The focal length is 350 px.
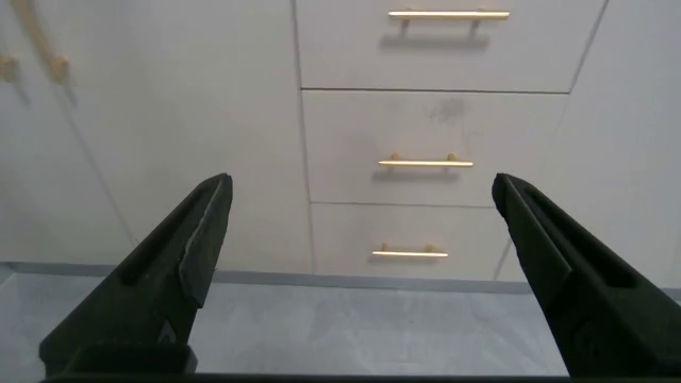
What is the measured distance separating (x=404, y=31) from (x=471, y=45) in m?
0.099

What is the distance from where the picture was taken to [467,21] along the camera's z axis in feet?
1.563

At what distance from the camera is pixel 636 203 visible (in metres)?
0.656

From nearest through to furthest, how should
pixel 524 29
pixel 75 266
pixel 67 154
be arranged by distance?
pixel 524 29, pixel 67 154, pixel 75 266

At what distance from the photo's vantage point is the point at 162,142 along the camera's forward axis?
24.52 inches

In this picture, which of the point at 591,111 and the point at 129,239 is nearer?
the point at 591,111

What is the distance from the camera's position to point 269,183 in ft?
2.195

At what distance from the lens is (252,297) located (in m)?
0.845

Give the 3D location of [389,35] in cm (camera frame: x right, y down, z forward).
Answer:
(7.2, -22.0, 49.0)

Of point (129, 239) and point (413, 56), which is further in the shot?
point (129, 239)

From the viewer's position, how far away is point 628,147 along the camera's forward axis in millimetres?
583

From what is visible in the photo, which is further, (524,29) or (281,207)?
(281,207)

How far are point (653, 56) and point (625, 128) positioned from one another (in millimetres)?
114

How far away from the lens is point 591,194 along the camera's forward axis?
645 millimetres

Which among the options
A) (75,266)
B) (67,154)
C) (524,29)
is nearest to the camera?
(524,29)

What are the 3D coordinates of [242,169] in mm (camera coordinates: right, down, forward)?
(-181, -39, 651)

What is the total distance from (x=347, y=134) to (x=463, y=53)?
0.215 m

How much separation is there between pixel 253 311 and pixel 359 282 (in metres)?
0.261

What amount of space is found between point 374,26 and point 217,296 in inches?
27.71

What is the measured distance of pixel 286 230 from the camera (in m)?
0.747

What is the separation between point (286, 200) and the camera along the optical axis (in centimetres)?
69.4

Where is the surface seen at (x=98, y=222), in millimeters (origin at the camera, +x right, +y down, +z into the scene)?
(-534, 72, 766)

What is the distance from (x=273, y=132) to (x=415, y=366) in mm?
557
